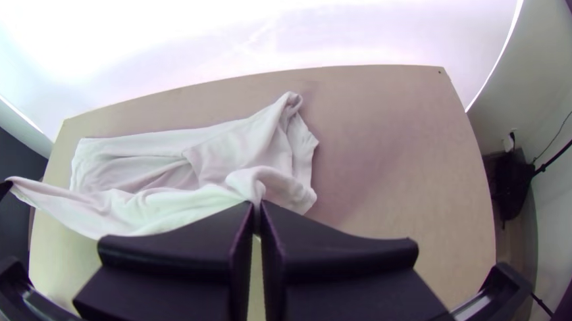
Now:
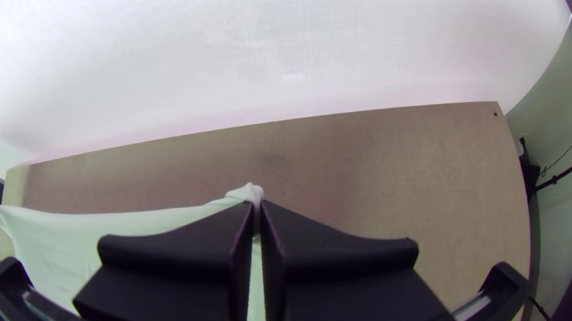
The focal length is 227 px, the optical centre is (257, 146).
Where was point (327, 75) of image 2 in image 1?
[336, 47]
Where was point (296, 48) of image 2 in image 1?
[322, 32]
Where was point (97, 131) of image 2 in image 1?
[198, 71]
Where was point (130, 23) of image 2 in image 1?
[251, 10]
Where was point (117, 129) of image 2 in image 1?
[214, 70]
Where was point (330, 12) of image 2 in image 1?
[336, 17]
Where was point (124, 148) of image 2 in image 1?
[219, 80]
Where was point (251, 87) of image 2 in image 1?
[300, 50]
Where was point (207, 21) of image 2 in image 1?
[286, 16]
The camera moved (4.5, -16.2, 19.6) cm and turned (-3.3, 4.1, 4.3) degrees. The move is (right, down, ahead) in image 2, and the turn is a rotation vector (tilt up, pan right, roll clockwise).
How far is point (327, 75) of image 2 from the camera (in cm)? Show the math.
In image 1: (336, 47)
Lens distortion: too large to triangulate
Estimated depth ≈ 20.0 cm
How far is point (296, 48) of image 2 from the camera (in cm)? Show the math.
In image 1: (322, 32)
Lens distortion: too large to triangulate
Estimated depth ≈ 17.5 cm
